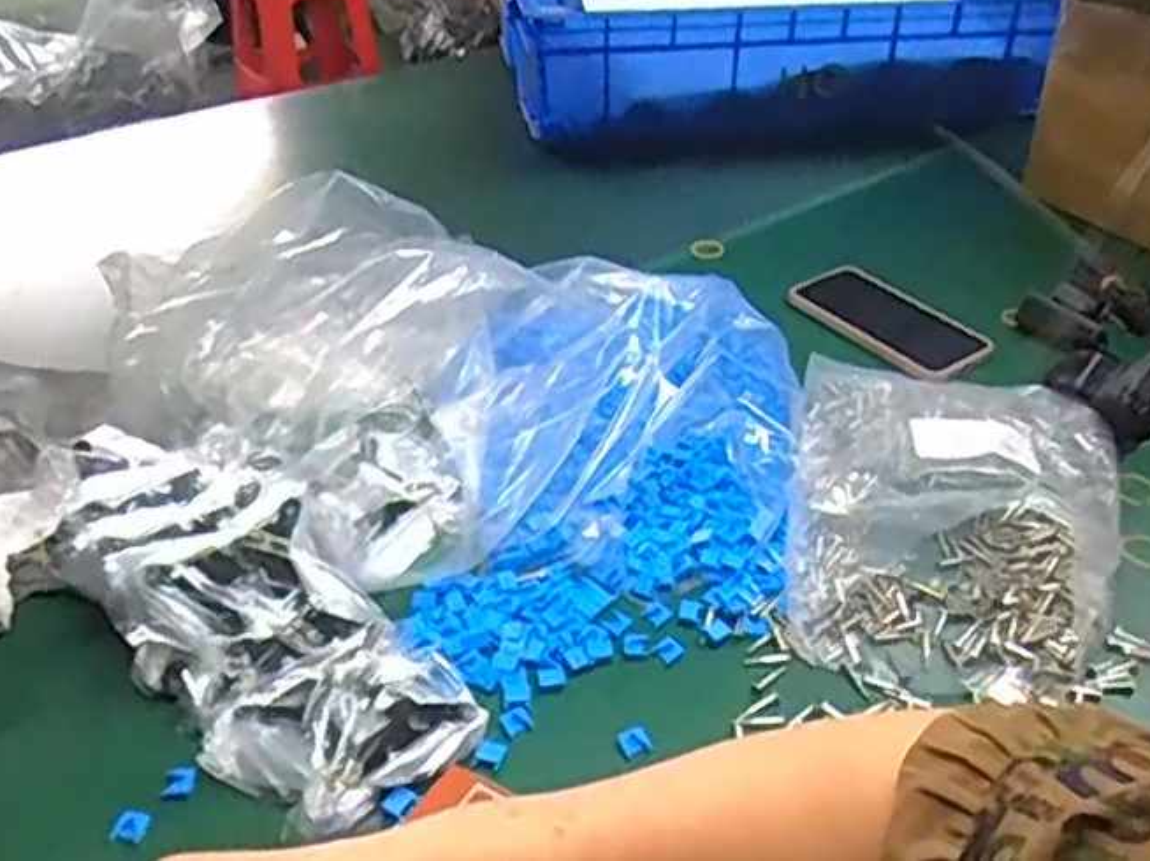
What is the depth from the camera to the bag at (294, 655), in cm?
59.6
